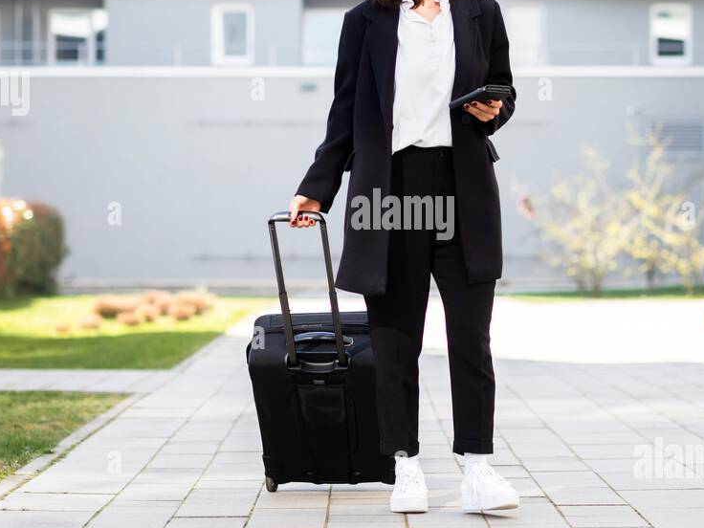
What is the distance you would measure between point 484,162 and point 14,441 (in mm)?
2756

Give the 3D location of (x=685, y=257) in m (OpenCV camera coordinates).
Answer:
(5.74, -0.11, 24.20)

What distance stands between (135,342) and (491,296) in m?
8.21

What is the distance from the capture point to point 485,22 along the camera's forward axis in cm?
479

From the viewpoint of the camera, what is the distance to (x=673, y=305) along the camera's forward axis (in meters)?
18.2

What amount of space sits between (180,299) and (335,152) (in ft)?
40.9

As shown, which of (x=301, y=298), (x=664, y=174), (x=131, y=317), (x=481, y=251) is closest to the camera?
(x=481, y=251)

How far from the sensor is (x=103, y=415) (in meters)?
7.44

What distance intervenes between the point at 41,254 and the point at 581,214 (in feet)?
28.5

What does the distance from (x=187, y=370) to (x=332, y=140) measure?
539 cm

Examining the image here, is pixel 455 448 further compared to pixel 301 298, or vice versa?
pixel 301 298

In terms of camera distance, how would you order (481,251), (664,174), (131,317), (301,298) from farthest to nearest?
(664,174) > (301,298) > (131,317) > (481,251)

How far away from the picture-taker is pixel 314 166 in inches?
186

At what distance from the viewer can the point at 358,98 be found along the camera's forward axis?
4.72m

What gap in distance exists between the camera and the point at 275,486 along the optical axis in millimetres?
5117

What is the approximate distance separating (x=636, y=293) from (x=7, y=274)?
376 inches

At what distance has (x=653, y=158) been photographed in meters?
24.5

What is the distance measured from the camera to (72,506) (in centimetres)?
492

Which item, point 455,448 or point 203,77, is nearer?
point 455,448

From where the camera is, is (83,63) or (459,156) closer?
(459,156)

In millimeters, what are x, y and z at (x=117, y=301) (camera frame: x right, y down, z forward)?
(-2804, 451, 17035)

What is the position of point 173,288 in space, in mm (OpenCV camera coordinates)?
(-3174, 434, 25350)

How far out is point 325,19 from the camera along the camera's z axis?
95.2ft
